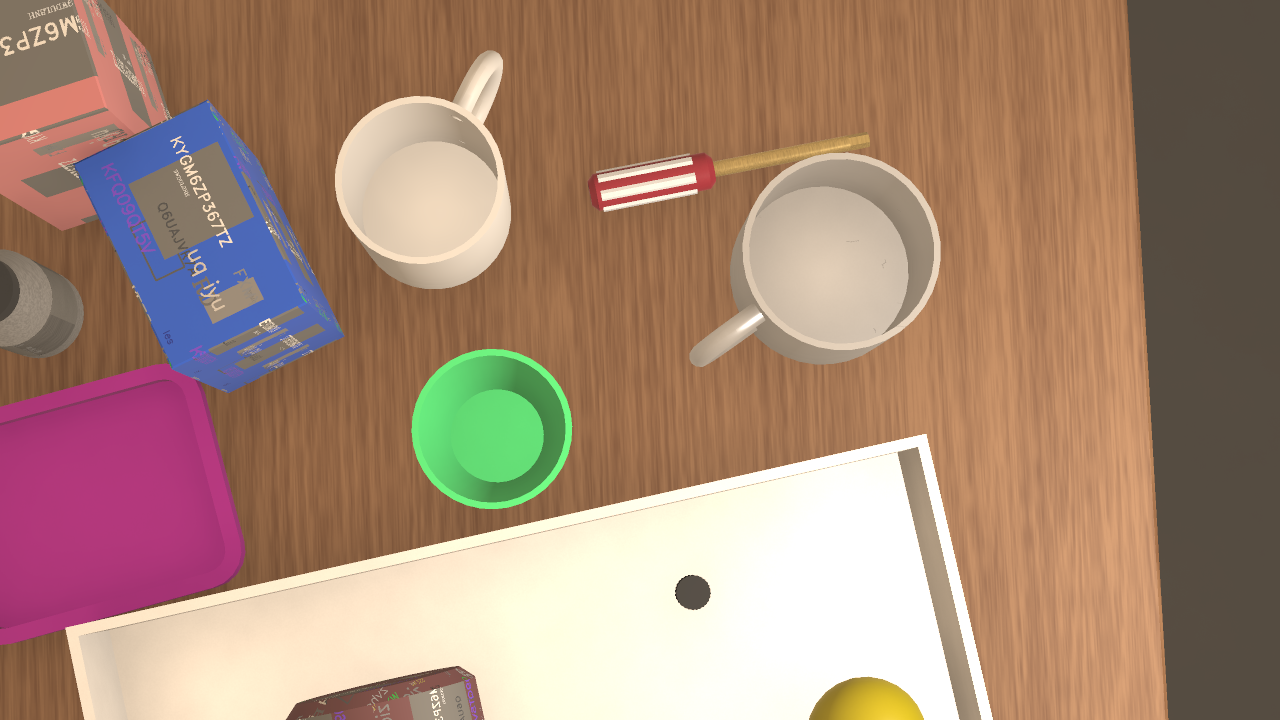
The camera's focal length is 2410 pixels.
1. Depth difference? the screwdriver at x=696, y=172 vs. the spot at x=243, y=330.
0.158 m
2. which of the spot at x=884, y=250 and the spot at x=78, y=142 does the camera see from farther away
the spot at x=884, y=250
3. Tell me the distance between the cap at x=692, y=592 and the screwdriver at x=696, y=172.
0.202 m
